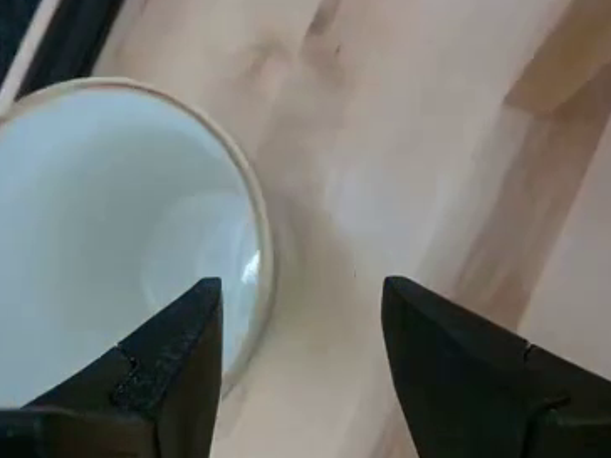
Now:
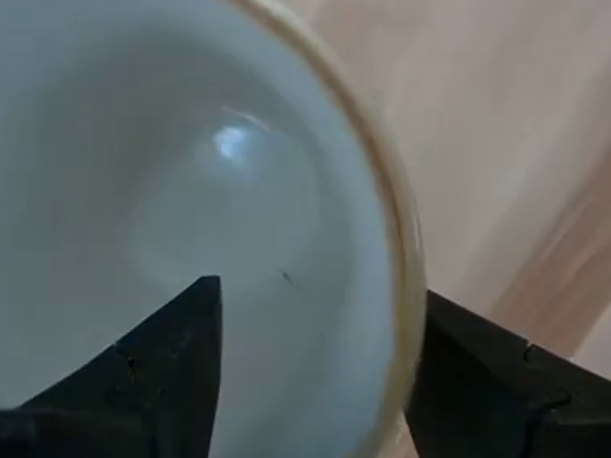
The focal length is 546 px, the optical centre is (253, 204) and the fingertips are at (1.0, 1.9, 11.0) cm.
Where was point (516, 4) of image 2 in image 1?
[412, 102]
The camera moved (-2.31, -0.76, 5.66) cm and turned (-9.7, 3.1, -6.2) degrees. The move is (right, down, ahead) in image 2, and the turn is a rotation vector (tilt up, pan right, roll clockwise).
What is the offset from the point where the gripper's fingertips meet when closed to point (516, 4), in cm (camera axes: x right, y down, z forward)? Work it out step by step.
In image 1: (412, 102)
Lens distortion: small
Corrected for the turn = (412, 102) rotated by (9.7, -3.1, 6.2) degrees = (402, 22)
Parallax in x = 402 - 516 = -114 px
Pixels from centre = 402 - 253 = 149 px
Depth = (focal length × move right - pixels from centre × move ahead) / parallax = (546 × (-2.31) - 149 × 5.66) / (-114) = (-1261.26 - 843.34) / (-114) = -2104.6 / (-114) = 18.5 cm
Right of the camera ≈ 9.0 cm
Down from the camera ≈ -6.8 cm
Offset = (right, down, depth) - fingertips = (9.0, -6.8, 18.5) - (1.0, 1.9, 11.0) = (8.0, -8.7, 7.5) cm
Between the fingers? no
